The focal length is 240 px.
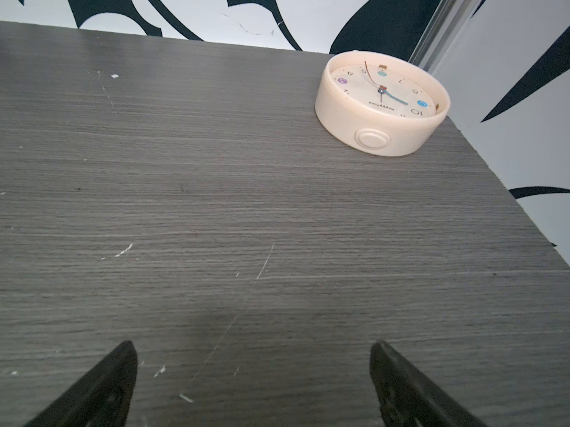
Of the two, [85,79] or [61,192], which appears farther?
[85,79]

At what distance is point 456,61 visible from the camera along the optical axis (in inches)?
14.86

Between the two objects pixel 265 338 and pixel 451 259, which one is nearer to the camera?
pixel 265 338

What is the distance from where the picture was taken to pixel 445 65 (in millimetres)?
393

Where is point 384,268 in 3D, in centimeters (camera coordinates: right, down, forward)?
(6.8, 3.6, 17.4)

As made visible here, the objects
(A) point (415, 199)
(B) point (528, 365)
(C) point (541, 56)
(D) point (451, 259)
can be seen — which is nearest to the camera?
(B) point (528, 365)

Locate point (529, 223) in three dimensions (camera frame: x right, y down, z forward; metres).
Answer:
(0.213, 0.009, 0.233)

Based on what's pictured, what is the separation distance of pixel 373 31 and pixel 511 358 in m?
0.41

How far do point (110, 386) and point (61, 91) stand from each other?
0.28 m

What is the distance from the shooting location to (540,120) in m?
0.29

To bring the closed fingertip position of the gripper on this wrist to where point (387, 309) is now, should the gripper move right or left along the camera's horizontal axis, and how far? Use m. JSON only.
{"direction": "right", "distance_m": 0.072}

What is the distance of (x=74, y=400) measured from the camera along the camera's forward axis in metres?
0.06

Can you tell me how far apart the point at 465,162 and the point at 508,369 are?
189mm

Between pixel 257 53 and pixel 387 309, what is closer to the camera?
pixel 387 309

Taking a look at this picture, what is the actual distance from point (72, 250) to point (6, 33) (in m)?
0.35

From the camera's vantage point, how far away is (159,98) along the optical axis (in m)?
0.24

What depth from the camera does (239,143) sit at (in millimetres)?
221

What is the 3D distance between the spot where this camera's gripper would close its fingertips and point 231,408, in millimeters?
43

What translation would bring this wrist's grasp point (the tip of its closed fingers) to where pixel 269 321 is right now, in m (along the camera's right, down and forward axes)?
(-0.001, 0.007, 0.043)

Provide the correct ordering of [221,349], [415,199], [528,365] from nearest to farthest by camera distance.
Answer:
[221,349], [528,365], [415,199]

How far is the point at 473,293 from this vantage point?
179mm

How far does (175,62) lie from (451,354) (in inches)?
14.97

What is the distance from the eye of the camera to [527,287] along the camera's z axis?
0.625 feet

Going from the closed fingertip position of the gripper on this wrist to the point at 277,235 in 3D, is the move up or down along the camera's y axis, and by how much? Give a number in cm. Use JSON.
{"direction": "up", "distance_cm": 3.6}

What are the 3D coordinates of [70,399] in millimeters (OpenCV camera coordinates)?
(-61, 50, 62)

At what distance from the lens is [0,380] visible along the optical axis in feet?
0.32

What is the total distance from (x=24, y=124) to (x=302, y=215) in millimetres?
251
